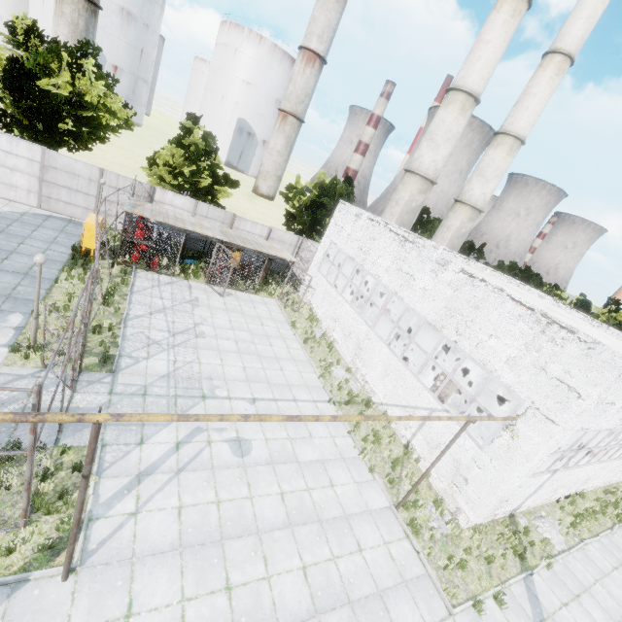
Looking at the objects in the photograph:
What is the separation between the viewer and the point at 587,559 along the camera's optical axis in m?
12.8

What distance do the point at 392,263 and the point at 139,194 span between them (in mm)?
17342

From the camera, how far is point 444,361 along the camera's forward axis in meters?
19.0

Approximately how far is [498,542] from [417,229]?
27710 millimetres

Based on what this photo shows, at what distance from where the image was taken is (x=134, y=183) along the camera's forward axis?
20.4m

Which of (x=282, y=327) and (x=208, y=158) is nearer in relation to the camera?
(x=282, y=327)

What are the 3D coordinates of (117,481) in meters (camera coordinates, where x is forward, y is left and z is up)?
(8.08, 5.04, -4.43)

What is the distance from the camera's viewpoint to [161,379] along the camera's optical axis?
11.7m

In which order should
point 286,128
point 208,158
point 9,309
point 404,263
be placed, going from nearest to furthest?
point 9,309, point 404,263, point 208,158, point 286,128

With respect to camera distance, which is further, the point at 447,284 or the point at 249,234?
the point at 249,234

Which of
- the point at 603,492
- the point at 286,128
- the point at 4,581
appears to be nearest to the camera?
the point at 4,581

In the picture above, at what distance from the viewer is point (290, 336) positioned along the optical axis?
18703mm

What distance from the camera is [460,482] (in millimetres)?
11852

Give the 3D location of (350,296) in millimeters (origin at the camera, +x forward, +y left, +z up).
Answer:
(27766, -3514, 1258)

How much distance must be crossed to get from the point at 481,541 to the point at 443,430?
12.3ft

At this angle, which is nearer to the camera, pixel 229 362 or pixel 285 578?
pixel 285 578

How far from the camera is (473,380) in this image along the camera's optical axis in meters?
19.6

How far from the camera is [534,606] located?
9922mm

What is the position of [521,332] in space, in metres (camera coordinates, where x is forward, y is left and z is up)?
(10.98, -7.43, -0.77)

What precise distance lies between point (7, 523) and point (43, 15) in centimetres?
10784

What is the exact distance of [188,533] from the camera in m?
7.74

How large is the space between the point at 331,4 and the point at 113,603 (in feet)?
255

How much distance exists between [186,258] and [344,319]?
1197cm
